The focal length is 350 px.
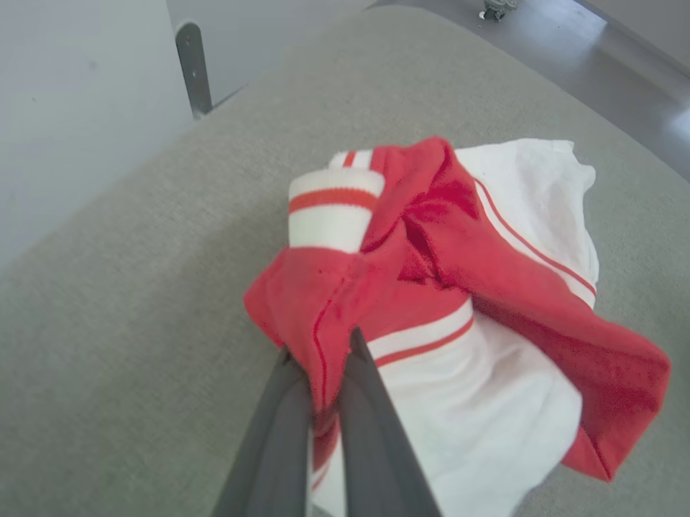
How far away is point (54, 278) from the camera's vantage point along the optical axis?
8.33 inches

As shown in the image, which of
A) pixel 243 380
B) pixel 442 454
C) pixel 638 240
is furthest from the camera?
pixel 638 240

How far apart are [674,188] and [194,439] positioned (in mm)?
527

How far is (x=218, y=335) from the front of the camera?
0.695 ft

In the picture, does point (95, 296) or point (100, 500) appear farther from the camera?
point (95, 296)

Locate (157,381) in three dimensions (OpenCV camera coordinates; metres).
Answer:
(-0.106, 0.070, 0.195)

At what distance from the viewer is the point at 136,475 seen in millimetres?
174

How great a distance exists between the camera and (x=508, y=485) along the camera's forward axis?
171 mm

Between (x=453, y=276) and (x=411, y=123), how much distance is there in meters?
0.20

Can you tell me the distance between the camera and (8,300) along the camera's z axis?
20.1cm

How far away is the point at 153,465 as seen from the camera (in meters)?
0.18

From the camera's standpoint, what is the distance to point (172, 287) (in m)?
0.22

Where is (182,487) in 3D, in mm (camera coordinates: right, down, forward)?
(-82, 117, 176)

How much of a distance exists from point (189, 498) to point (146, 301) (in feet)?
0.37

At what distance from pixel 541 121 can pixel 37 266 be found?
47.3 cm

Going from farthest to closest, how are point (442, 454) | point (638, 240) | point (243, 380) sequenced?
point (638, 240) > point (243, 380) > point (442, 454)

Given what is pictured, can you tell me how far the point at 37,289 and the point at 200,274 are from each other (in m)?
0.10

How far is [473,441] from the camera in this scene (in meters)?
0.17

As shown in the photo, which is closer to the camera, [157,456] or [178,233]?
[157,456]

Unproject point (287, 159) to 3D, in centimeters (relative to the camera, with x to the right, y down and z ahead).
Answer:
(-4.7, -8.1, 28.5)

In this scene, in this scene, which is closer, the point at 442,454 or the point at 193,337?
the point at 442,454

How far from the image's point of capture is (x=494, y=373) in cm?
18.1

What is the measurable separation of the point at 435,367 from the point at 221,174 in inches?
8.04
